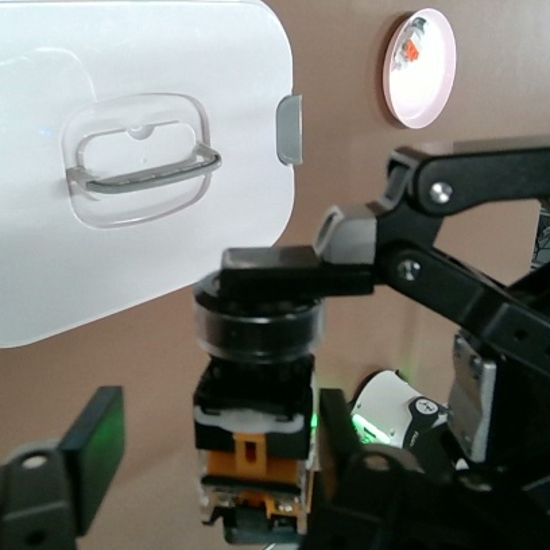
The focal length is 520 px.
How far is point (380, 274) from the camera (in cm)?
12.9
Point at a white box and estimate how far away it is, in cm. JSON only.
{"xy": [73, 146], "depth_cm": 36.7}
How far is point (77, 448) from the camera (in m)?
0.121
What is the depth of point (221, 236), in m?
0.476
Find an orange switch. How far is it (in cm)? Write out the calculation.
Position in the image: (252, 422)
Opposite edges: (193, 409), (313, 410)
Apparent size = √((313 - 193)² + (410 - 409)²) = 120 px
True size ≈ 3.1 cm
Depth = focal length · true size / apparent size = 520 · 3.1 / 120 = 13.4 cm
